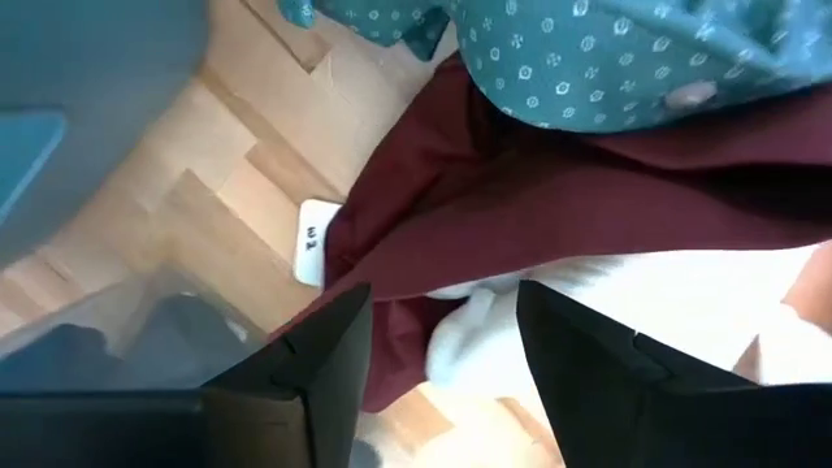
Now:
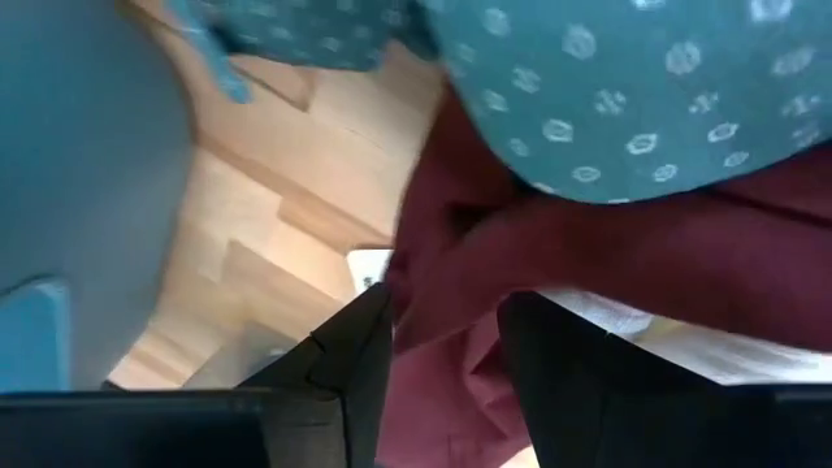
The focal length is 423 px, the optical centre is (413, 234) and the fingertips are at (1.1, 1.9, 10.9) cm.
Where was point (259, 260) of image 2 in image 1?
[208, 196]
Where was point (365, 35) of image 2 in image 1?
[397, 19]
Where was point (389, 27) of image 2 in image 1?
[412, 20]
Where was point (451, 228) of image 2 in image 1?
[406, 195]
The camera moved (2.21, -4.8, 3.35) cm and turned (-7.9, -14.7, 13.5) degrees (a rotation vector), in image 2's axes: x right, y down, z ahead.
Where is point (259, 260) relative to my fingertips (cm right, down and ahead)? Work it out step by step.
Match in image 1: (208, 196)
Lens distortion: small
Without the rotation = (208, 196) rotated by (7.9, 14.7, -13.5) degrees = (318, 176)
Parallax in y = 176 - 260 = -84 px
Pixels from centre = 176 - 234 = -58 px
Depth = (focal length * move down - pixels from centre * move ahead) / parallax = (423 * (-4.8) - (-58) * 3.35) / (-84) = (-2030.4 - (-194.3)) / (-84) = -1836.1 / (-84) = 21.9 cm
Right of the camera = (x - centre x) * depth / focal length = (259 - 413) * 21.9 / 423 = -8.0 cm
Down from the camera = (y - centre y) * depth / focal length = (260 - 234) * 21.9 / 423 = 1.3 cm
From the fingertips = (right, down, depth) - fingertips = (-8.0, 1.3, 21.9) - (1.1, 1.9, 10.9) = (-9.1, -0.6, 11.0) cm
Is that point where the fingertips would close? no
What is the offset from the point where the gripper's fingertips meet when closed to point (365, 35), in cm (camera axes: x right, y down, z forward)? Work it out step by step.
Match in image 1: (397, 19)
Lens distortion: small
Without the rotation = (397, 19) rotated by (7.9, 14.7, -13.5) degrees = (447, -65)
Parallax in y = -65 - 35 = -100 px
Pixels from centre = -65 - 234 = -299 px
Depth = (focal length * move down - pixels from centre * move ahead) / parallax = (423 * (-4.8) - (-299) * 3.35) / (-100) = (-2030.4 - (-1001.65)) / (-100) = -1028.75 / (-100) = 10.3 cm
Right of the camera = (x - centre x) * depth / focal length = (365 - 413) * 10.3 / 423 = -1.2 cm
Down from the camera = (y - centre y) * depth / focal length = (35 - 234) * 10.3 / 423 = -4.8 cm
From the fingertips = (right, down, depth) - fingertips = (-1.2, -4.8, 10.3) - (1.1, 1.9, 10.9) = (-2.3, -6.7, -0.6) cm
Is that point where the fingertips would close? no
